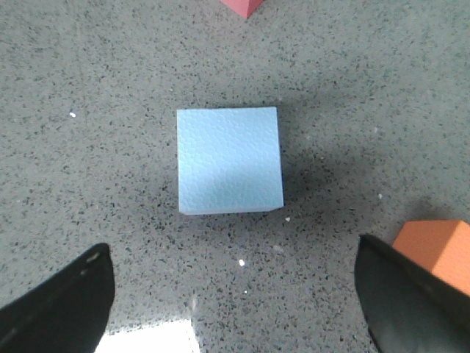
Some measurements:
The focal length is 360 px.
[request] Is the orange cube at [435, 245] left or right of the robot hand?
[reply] right
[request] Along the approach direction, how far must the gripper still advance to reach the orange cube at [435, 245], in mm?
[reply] 87
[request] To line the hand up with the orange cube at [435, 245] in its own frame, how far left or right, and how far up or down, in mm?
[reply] right 115 and down 46
